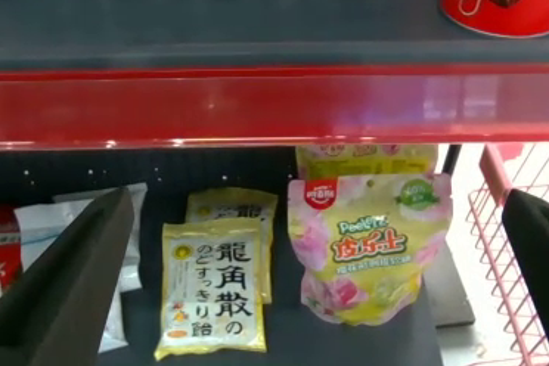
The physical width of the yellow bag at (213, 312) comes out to 0.124 meters.
